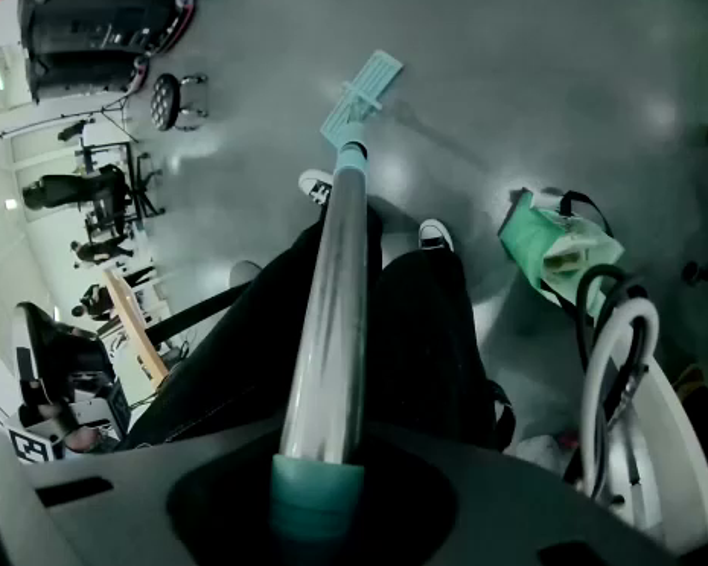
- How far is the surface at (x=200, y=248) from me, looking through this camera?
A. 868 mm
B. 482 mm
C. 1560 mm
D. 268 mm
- C
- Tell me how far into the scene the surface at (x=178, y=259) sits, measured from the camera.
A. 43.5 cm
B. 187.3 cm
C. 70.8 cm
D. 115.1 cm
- B
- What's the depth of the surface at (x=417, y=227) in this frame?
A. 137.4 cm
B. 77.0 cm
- B
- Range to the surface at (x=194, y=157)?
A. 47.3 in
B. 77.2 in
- A
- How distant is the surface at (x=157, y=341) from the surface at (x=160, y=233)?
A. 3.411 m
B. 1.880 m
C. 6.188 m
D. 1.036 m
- B
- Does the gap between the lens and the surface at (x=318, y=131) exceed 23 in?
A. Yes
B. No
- A
